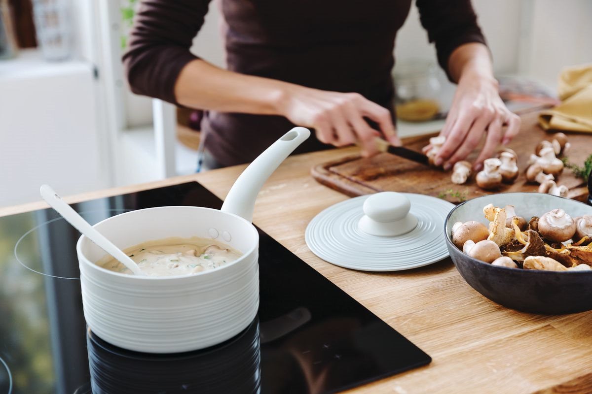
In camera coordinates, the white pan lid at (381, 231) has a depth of 113.2 cm.
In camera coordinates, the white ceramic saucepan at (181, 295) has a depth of 85.4 cm.
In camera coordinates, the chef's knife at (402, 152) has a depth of 137.7 cm.
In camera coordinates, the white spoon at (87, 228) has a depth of 89.5 cm.
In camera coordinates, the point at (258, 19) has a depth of 149.9 cm.
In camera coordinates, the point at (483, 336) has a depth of 93.8 cm.
